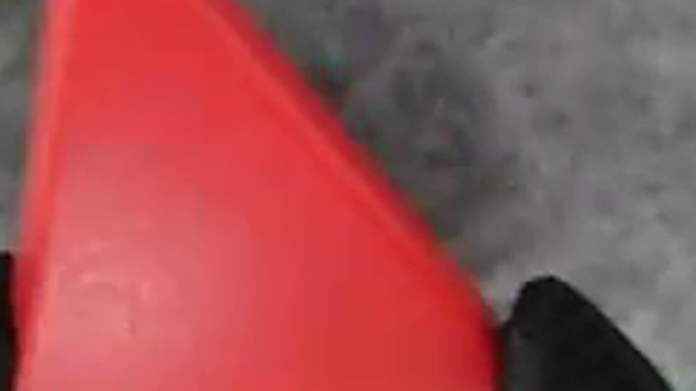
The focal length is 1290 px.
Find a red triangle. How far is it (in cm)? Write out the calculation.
Location: (251, 334)
Edge pixels: (18, 261), (486, 323)
Size in pixels = √((486 − 18)² + (323 − 261)²) = 472 px
True size ≈ 4.4 cm
Depth = focal length × true size / size in pixels = 1290 × 4.4 / 472 = 12.0 cm
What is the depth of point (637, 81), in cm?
12.4
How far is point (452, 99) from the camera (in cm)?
12.5
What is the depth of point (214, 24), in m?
0.10
